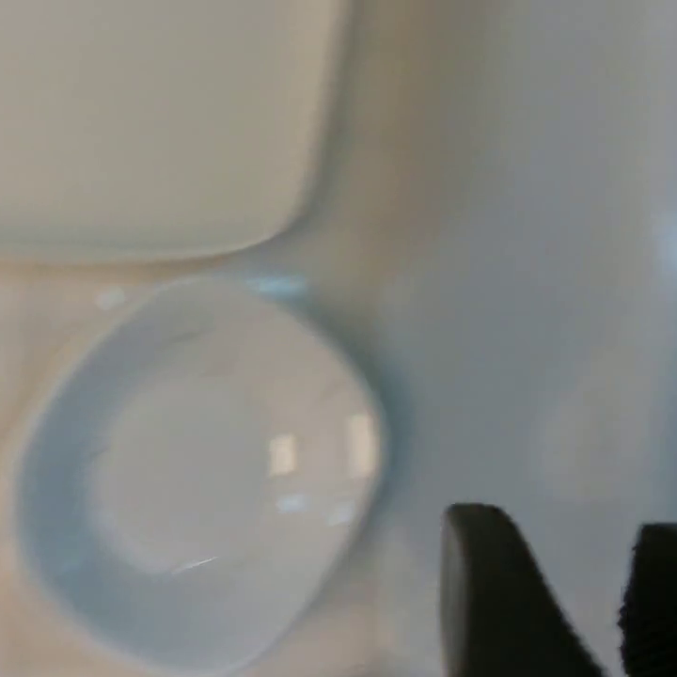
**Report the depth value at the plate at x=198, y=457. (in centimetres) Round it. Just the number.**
33

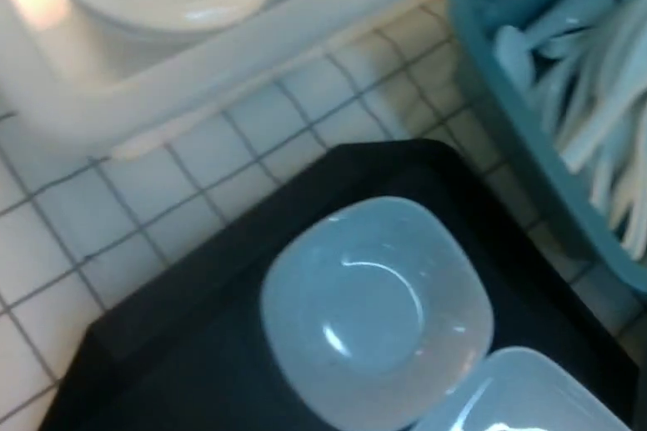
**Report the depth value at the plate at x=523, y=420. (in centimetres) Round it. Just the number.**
46

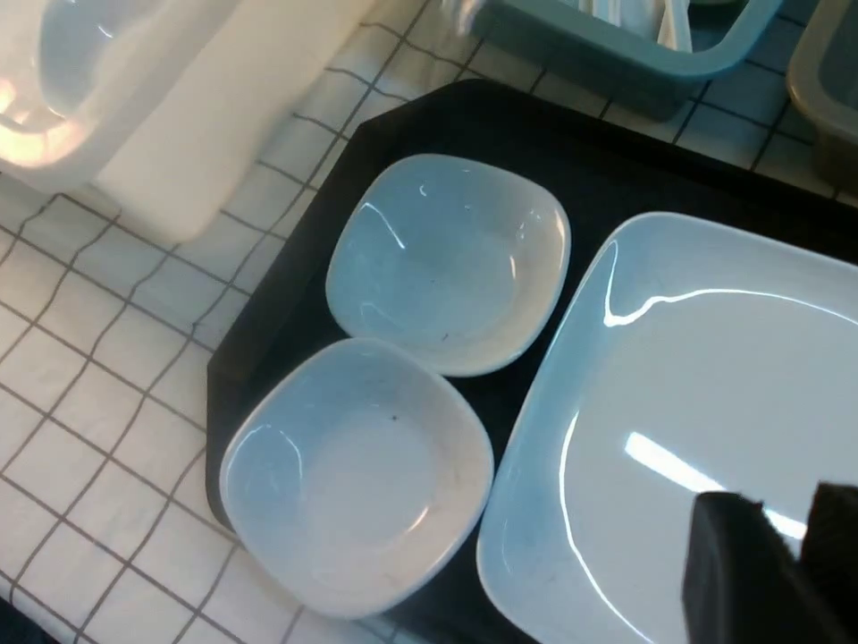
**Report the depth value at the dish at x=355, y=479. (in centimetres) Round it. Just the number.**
43

